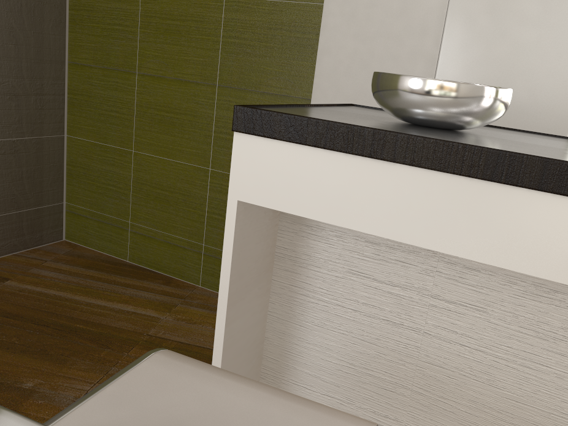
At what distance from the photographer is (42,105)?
10.1 feet

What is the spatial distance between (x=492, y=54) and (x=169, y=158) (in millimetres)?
1678

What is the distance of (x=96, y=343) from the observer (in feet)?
7.57

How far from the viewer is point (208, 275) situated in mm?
2944

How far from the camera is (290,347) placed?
4.59 feet

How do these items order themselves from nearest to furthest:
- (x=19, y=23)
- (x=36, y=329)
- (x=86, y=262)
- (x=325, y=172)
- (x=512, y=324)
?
1. (x=325, y=172)
2. (x=512, y=324)
3. (x=36, y=329)
4. (x=19, y=23)
5. (x=86, y=262)

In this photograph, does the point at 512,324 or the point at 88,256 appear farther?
the point at 88,256

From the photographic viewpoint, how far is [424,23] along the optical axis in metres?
2.19

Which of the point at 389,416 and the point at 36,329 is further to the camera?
the point at 36,329

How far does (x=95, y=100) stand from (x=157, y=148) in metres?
0.51

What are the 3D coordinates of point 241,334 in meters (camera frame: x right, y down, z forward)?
(-0.10, 0.29, 1.31)

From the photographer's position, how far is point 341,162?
1022 millimetres

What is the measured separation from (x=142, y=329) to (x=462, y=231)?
1864 mm

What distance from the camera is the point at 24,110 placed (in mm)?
2979

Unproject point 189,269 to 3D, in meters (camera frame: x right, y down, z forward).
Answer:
(-0.52, 0.31, 3.00)

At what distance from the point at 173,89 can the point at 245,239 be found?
1.82 meters

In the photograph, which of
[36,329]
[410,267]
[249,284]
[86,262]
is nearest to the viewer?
[410,267]

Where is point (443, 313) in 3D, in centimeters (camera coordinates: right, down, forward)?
(35, 22, 119)

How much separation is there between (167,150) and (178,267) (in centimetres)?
65

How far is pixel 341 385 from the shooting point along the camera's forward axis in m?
1.35

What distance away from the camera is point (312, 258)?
4.34 ft

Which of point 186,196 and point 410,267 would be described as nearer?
point 410,267

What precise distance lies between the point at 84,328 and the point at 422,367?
168 centimetres
